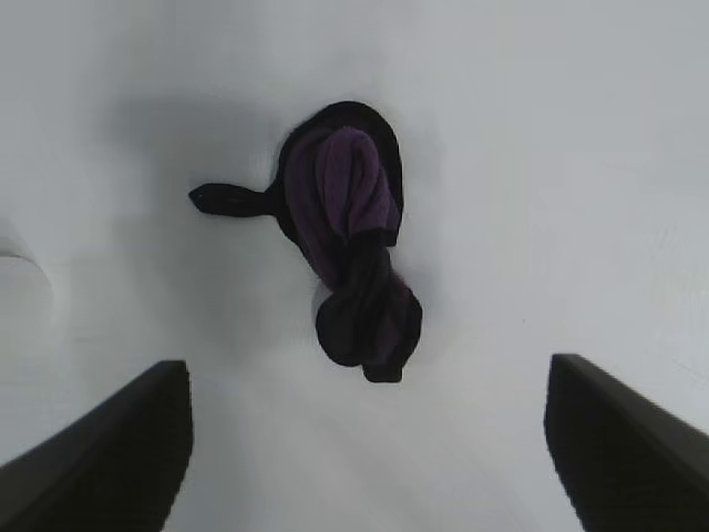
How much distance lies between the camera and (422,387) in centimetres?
29.2

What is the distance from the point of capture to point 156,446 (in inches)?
4.08

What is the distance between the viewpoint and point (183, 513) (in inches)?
12.30

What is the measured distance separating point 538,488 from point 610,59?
0.212 metres

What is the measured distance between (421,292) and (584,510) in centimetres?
18.8

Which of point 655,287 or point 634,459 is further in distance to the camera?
point 655,287

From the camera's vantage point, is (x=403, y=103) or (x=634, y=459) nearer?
(x=634, y=459)

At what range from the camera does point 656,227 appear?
272 millimetres

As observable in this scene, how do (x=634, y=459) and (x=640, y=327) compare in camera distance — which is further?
(x=640, y=327)

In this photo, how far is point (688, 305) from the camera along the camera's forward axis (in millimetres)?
269

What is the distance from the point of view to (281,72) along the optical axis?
0.297 m

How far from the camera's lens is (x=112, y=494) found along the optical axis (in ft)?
0.286

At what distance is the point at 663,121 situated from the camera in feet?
0.896

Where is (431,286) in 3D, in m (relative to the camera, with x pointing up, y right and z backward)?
(-0.017, 0.038, -0.292)

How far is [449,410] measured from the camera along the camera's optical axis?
11.39 inches

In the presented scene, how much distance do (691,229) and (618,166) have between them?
1.74 inches

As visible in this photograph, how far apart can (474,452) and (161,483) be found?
212 millimetres

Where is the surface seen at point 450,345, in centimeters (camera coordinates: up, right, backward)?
(-4.7, 4.7, -29.0)

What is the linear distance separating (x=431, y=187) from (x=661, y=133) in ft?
0.364

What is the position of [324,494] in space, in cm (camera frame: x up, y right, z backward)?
(-12.6, -1.8, -29.9)

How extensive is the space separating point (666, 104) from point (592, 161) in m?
0.042
